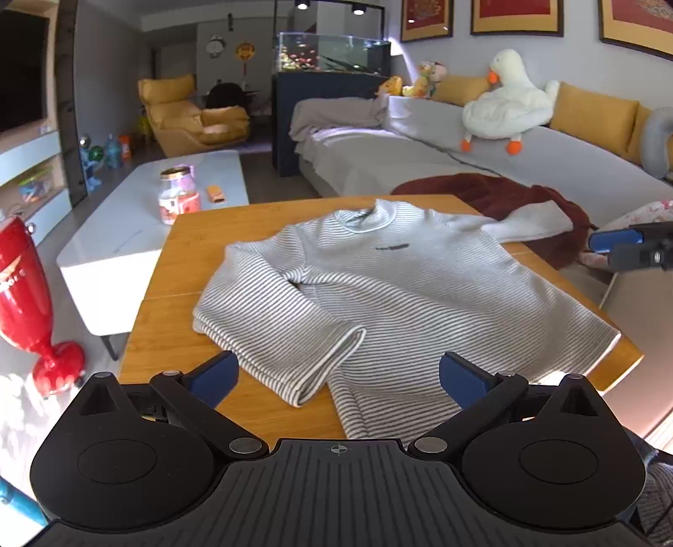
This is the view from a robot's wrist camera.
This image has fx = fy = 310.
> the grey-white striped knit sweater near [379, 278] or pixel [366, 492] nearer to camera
pixel [366, 492]
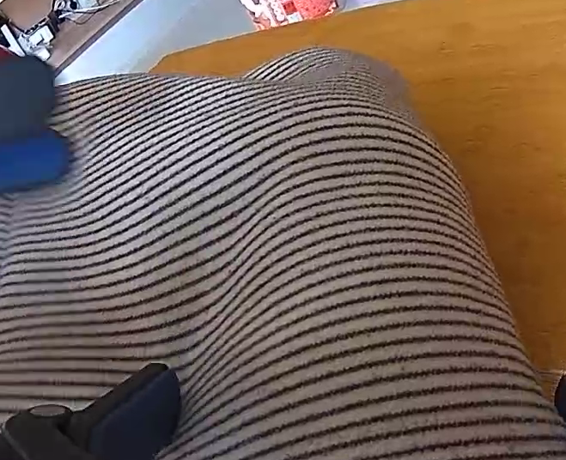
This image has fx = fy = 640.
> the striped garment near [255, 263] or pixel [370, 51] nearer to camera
the striped garment near [255, 263]
